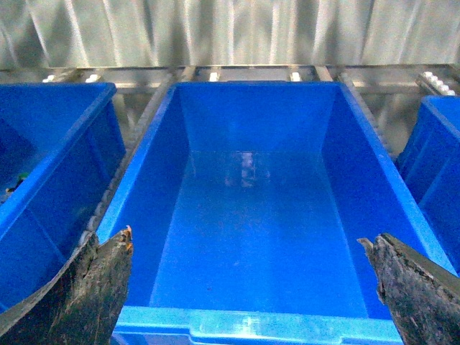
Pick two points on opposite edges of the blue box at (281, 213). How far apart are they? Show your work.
True size ~ 36.1 cm
Opposite edges: (107, 212), (421, 214)
Apparent size = sqrt((421 - 107)**2 + (214 - 212)**2) = 314 px
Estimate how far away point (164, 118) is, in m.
0.550
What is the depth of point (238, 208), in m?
0.582
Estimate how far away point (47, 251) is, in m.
0.411
